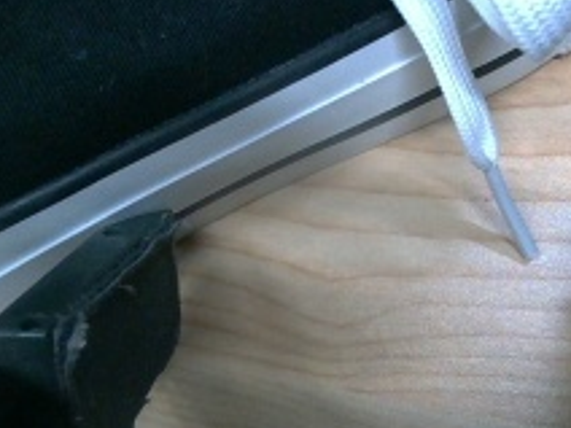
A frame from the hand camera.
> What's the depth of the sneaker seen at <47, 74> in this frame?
Approximately 79 millimetres.
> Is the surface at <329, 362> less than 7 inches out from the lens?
Yes
